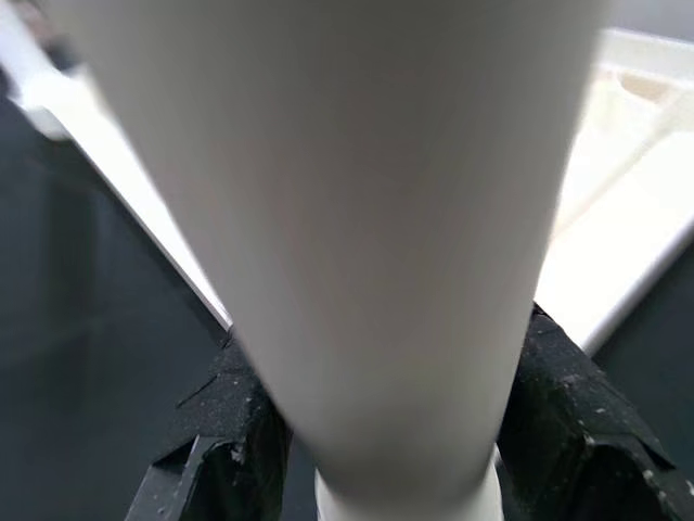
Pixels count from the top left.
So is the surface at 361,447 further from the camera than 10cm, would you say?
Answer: nope
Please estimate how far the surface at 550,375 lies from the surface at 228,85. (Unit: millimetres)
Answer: Around 59mm.
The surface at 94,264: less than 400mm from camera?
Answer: yep
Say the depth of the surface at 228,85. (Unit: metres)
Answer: The camera is 0.040m from the surface at 228,85.
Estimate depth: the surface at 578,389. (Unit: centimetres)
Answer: About 6.3cm from the camera.
